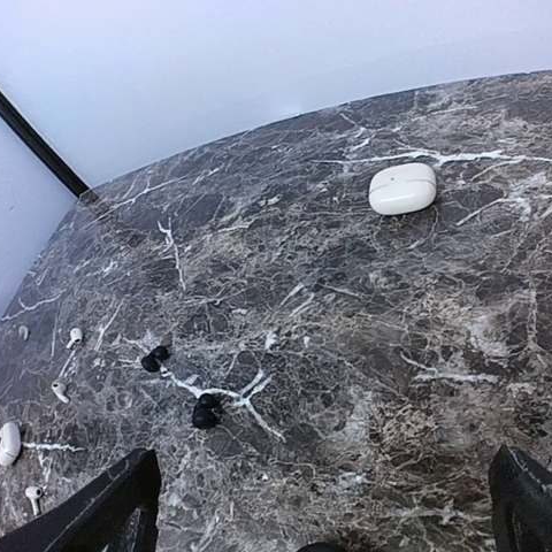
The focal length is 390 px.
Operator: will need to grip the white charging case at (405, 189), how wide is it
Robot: 5cm
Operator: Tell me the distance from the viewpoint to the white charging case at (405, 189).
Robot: 29cm
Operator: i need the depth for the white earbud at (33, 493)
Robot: 29cm
